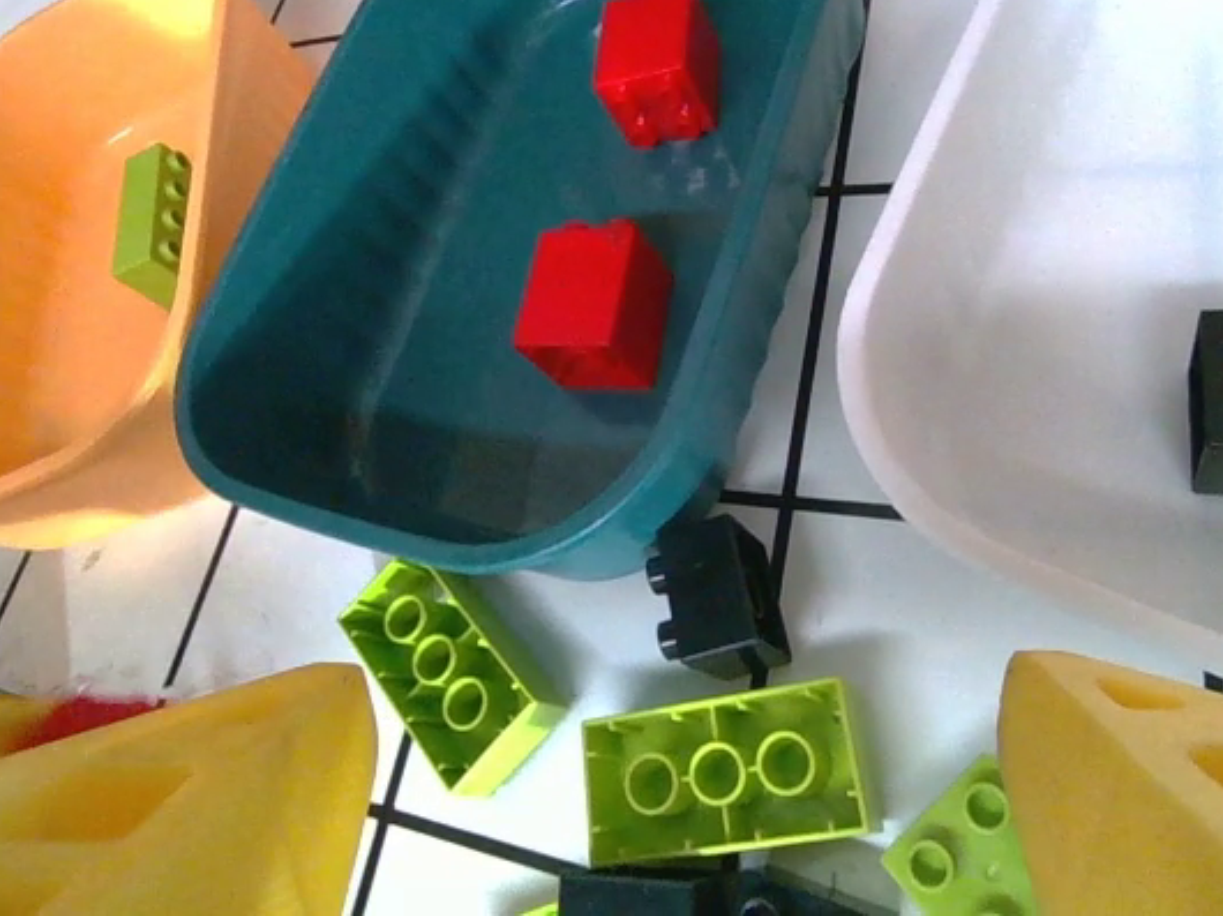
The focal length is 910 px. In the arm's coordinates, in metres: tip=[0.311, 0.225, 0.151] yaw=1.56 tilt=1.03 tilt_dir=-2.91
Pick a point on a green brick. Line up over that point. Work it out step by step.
Green brick: at (464, 686)
Spot straight below the gripper: (907, 803)
Error right in the picture ≈ -0.106 m
Error up in the picture ≈ 0.031 m
Picture right, in the arm's axes = (cos(yaw), sin(yaw)) = (cos(1.56), sin(1.56)) = (0.011, 1.000)
Picture up, in the arm's axes = (-sin(yaw), cos(yaw)) = (-1.000, 0.011)
Move = error right × picture right + error up × picture up = -0.106 × (0.011, 1.000) + 0.031 × (-1.000, 0.011) = (-0.032, -0.106) m
Goal = tip + move = (0.311, 0.225) + (-0.032, -0.106) = (0.279, 0.119) m
Distance to move = √((-0.032)² + (-0.106)²) = 0.111 m
Already lined up (within 0.02 m)? 0.111 ≥ 0.02, so no
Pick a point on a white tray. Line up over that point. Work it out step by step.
White tray: at (1161, 132)
Spot straight below the gripper: (907, 803)
Error right in the picture ≈ 0.092 m
Error up in the picture ≈ 0.160 m
Picture right, in the arm's axes = (cos(yaw), sin(yaw)) = (cos(1.56), sin(1.56)) = (0.011, 1.000)
Picture up, in the arm's axes = (-sin(yaw), cos(yaw)) = (-1.000, 0.011)
Move = error right × picture right + error up × picture up = 0.092 × (0.011, 1.000) + 0.160 × (-1.000, 0.011) = (-0.159, 0.094) m
Goal = tip + move = (0.311, 0.225) + (-0.159, 0.094) = (0.152, 0.319) m
Distance to move = √((-0.159)² + 0.094²) = 0.185 m
Already lined up (within 0.02 m)? 0.185 ≥ 0.02, so no
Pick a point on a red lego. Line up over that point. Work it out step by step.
Red lego: at (658, 44)
Spot straight below the gripper: (907, 803)
Error right in the picture ≈ -0.039 m
Error up in the picture ≈ 0.218 m
Picture right, in the arm's axes = (cos(yaw), sin(yaw)) = (cos(1.56), sin(1.56)) = (0.011, 1.000)
Picture up, in the arm's axes = (-sin(yaw), cos(yaw)) = (-1.000, 0.011)
Move = error right × picture right + error up × picture up = -0.039 × (0.011, 1.000) + 0.218 × (-1.000, 0.011) = (-0.218, -0.037) m
Goal = tip + move = (0.311, 0.225) + (-0.218, -0.037) = (0.093, 0.188) m
Distance to move = √((-0.218)² + (-0.037)²) = 0.221 m
Already lined up (within 0.02 m)? 0.221 ≥ 0.02, so no
